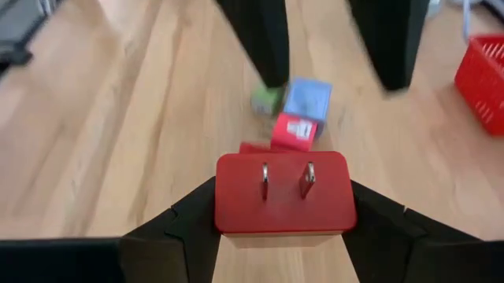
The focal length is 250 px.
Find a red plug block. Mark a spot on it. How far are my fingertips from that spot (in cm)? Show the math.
Where the fingertips would meet: pixel (278, 185), depth: about 10.9 cm
Red plug block: pixel (284, 195), depth: about 7.7 cm
Ahead = object depth - fingertip depth = 7.7 - 10.9 = -3.2 cm
Right of the fingertips: about -0.1 cm
Down from the fingertips: about -0.2 cm
Distance = sqrt(ahead^2 + right^2 + down^2) = sqrt((-3.2)^2 + (-0.1)^2 + (-0.2)^2) = 3.2 cm
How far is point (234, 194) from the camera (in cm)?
7.8
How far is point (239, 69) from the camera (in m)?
0.332
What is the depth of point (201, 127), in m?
0.280
